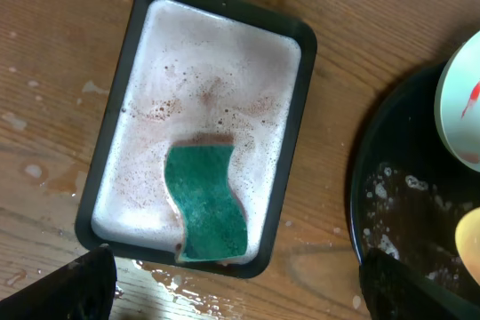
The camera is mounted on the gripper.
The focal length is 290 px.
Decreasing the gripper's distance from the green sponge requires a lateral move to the left.
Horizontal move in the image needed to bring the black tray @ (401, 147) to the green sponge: left.
